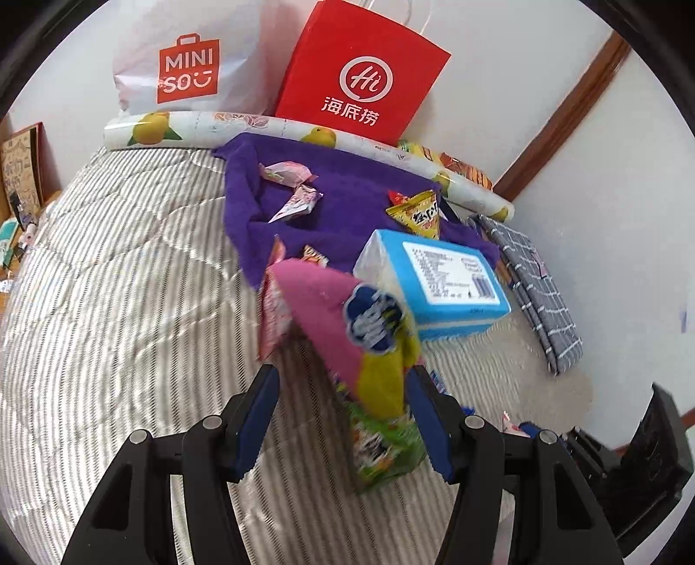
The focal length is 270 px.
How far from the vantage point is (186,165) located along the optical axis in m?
0.269

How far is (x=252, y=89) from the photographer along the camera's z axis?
281 mm

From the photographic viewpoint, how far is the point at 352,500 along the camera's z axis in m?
0.146

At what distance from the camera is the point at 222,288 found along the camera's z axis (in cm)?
20.1

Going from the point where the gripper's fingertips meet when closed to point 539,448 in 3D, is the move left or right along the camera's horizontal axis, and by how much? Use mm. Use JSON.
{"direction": "right", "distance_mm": 61}

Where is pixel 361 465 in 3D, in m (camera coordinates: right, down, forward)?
(0.011, 0.098, 0.140)

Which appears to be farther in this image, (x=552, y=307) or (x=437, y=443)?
(x=552, y=307)

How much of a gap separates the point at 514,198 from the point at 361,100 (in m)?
0.614

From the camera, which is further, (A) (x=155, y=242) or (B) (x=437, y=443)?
(A) (x=155, y=242)

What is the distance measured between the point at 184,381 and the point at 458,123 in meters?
0.710

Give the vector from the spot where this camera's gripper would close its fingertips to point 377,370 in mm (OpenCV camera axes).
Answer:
(18, 0, 3)

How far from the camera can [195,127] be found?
0.843ft

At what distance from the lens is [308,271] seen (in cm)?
14.1

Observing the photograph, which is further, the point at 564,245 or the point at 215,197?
the point at 564,245

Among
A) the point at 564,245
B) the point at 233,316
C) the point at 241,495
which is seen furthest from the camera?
the point at 564,245

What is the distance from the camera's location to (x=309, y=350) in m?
0.199

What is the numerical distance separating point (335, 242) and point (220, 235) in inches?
4.32

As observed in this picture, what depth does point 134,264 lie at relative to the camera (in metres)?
0.176

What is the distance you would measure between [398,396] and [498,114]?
2.378 feet

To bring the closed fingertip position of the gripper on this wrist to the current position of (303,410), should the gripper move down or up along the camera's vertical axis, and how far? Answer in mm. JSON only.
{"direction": "down", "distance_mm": 39}

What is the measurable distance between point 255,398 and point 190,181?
28.5cm

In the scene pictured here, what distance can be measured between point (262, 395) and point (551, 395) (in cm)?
41.9

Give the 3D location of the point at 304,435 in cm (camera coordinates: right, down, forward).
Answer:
(-2.5, 8.9, 16.1)

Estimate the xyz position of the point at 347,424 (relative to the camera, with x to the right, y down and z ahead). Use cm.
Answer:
(0.4, 8.8, 17.7)

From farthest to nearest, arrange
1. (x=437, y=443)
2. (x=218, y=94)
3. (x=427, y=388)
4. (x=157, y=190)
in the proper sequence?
1. (x=218, y=94)
2. (x=157, y=190)
3. (x=427, y=388)
4. (x=437, y=443)

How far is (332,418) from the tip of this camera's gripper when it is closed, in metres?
0.066

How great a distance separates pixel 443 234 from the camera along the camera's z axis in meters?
0.394
